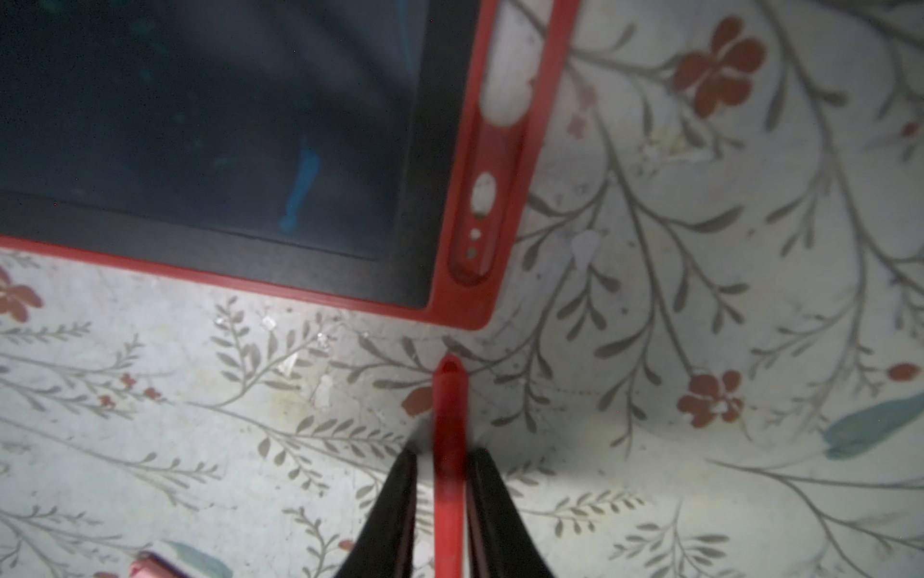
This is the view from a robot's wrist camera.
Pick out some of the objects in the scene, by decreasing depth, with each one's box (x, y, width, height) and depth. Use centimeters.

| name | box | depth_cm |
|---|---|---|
| red plastic object | [432, 355, 37, 223] | 8.3 |
| red plastic object | [0, 0, 580, 329] | 7.3 |
| red LCD writing tablet | [0, 0, 578, 328] | 6.4 |

